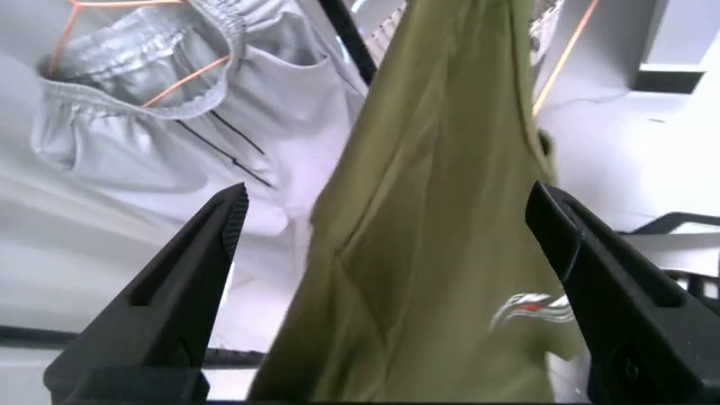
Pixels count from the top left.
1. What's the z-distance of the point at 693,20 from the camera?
89.6 cm.
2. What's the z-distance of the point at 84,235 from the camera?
103.4 cm.
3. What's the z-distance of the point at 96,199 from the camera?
103.3 cm.
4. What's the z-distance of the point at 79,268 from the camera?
103.9 cm.
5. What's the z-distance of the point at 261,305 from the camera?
140.3 cm.
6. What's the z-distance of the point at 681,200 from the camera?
98.7 cm.
